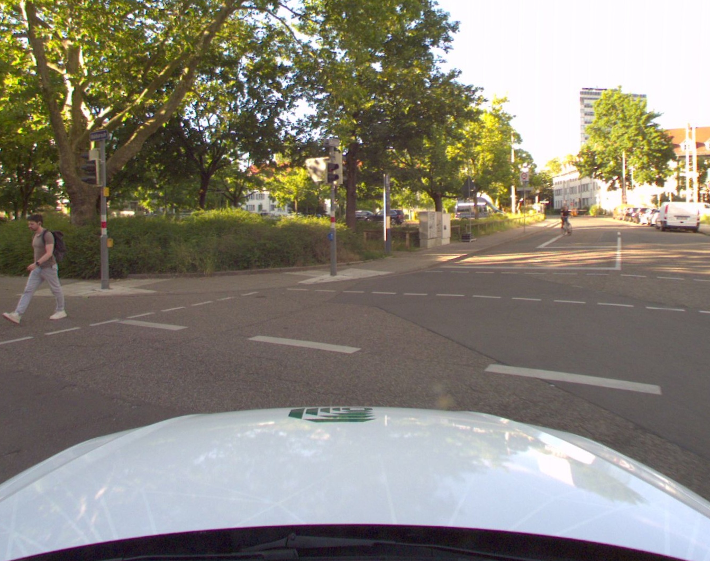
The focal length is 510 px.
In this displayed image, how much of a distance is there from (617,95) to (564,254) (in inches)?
2704

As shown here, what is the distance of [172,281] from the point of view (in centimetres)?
1218

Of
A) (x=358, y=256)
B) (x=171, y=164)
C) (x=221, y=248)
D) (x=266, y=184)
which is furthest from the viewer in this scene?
(x=266, y=184)

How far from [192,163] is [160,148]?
192cm

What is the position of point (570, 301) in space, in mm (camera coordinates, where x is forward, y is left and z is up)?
(8933, -3572, -297)

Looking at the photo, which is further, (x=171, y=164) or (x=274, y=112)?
(x=171, y=164)

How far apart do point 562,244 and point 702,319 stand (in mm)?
16214

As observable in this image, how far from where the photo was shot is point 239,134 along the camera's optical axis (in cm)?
2567

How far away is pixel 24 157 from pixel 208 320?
103 feet

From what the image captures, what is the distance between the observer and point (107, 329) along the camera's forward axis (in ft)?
23.9

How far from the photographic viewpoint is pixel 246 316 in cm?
807

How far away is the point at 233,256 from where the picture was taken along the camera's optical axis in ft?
44.1

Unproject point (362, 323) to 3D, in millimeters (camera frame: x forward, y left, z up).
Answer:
(7599, -86, -586)

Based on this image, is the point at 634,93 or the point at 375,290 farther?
the point at 634,93

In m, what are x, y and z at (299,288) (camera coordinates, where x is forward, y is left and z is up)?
(11.31, 1.25, -0.15)

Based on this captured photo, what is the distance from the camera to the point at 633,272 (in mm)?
12704

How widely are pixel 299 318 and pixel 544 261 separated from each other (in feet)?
34.3

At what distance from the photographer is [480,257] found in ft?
59.4

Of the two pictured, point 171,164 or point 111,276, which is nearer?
point 111,276

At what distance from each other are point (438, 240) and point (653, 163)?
6540cm

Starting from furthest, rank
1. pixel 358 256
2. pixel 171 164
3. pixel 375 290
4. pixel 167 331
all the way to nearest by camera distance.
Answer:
1. pixel 171 164
2. pixel 358 256
3. pixel 375 290
4. pixel 167 331

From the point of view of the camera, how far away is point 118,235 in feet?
43.4

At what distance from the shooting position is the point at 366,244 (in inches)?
830
